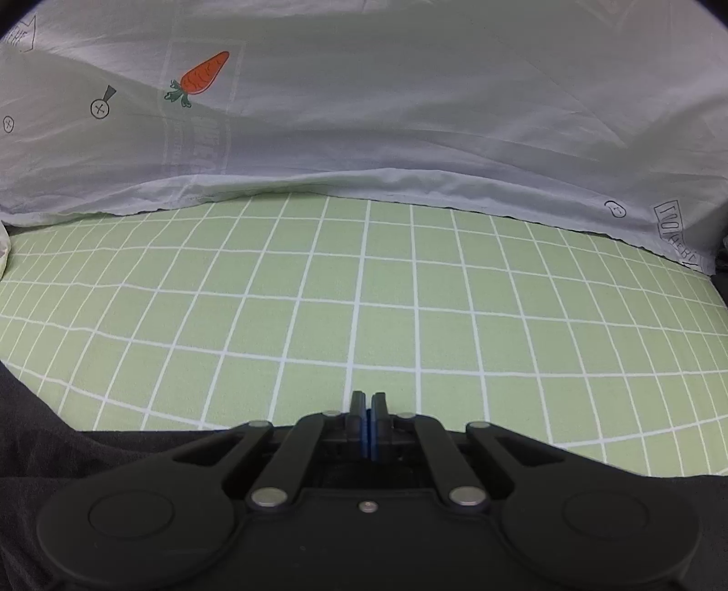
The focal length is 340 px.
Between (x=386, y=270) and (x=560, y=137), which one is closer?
(x=386, y=270)

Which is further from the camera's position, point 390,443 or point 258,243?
point 258,243

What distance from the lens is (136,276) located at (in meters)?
0.226

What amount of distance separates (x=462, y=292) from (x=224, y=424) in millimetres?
173

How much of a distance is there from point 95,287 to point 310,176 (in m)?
0.217

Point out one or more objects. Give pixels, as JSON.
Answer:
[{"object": "sweater", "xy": [55, 446]}]

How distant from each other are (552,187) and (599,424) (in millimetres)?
243

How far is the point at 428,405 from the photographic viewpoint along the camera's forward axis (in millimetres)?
174

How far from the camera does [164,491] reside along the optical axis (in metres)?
0.050

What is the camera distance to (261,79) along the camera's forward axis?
23.8cm

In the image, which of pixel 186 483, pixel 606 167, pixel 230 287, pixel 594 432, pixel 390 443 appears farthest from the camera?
pixel 606 167

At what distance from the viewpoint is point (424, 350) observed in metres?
0.197

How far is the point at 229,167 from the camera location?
0.302 metres

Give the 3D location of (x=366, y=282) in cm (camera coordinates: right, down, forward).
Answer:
(-0.3, -2.3, 23.1)

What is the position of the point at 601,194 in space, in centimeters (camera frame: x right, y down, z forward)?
(25.4, -13.5, 29.4)

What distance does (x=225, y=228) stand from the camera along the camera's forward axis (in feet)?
0.873

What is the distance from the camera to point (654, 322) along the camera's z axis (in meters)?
0.222

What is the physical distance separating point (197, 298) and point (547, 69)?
13.81 inches
